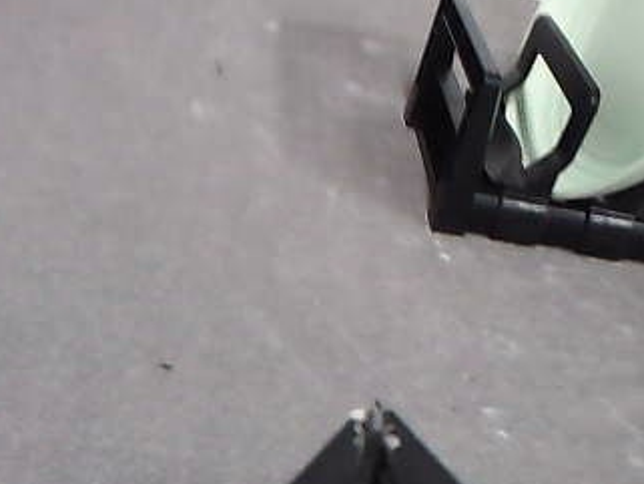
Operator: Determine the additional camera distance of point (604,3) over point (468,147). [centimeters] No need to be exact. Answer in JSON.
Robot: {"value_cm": 9}
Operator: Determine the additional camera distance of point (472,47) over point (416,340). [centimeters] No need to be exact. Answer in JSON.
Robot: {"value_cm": 7}
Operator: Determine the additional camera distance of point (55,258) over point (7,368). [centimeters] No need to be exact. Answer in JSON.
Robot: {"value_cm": 5}
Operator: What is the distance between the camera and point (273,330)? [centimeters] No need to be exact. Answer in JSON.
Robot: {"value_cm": 34}
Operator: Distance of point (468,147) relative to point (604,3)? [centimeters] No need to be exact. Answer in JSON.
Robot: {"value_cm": 16}
